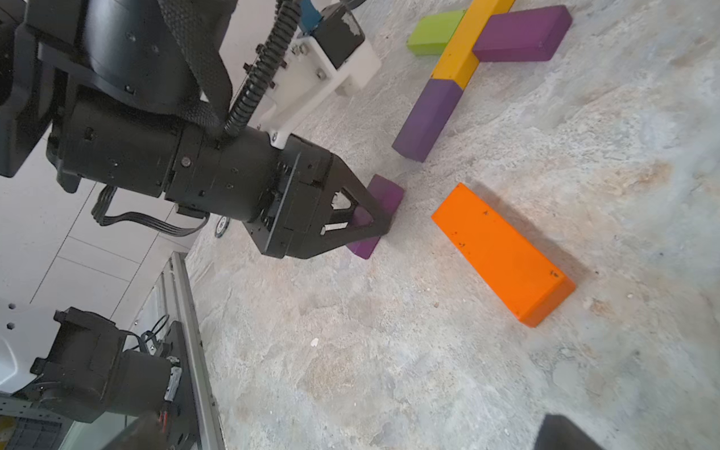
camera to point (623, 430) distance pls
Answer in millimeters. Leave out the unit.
156
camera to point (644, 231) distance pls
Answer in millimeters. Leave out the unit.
176
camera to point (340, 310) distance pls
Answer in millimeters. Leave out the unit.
309
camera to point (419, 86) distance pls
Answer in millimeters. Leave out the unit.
354
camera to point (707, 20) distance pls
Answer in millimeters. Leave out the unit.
191
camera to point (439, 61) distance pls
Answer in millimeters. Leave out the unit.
316
